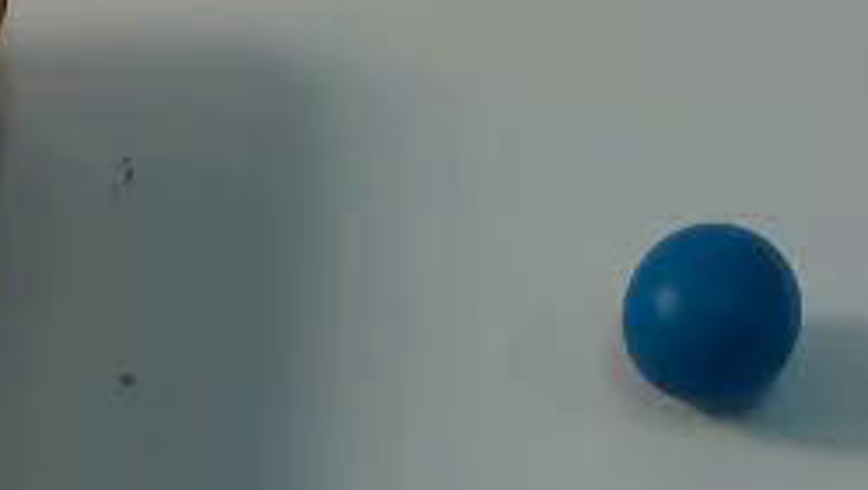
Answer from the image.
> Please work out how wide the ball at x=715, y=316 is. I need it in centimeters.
Probably around 4.1 centimeters.
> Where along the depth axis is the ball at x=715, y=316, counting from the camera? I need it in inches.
Roughly 19.1 inches.
